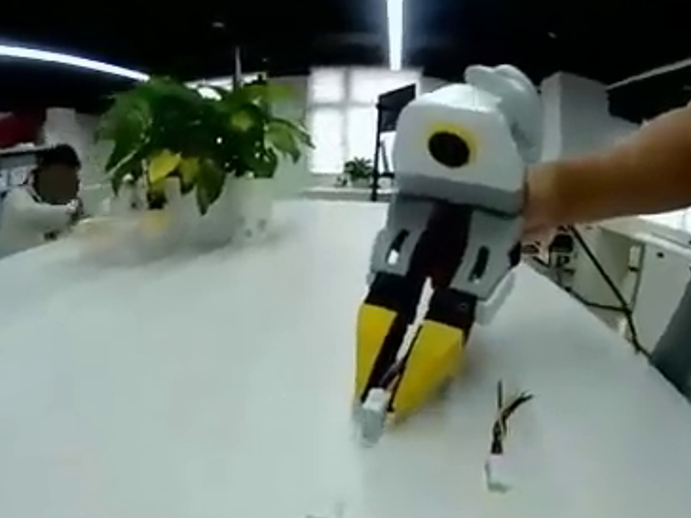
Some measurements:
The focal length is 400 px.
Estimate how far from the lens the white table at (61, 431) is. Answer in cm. Approximately 15.9 centimetres.
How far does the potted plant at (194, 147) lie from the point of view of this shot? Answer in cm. Approximately 58.6 centimetres.
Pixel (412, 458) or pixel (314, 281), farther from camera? Pixel (314, 281).
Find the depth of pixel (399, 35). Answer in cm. Approximately 398.5 centimetres.
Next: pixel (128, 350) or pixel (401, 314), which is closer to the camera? Pixel (401, 314).
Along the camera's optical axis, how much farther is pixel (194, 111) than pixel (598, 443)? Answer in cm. Approximately 42.0 centimetres.
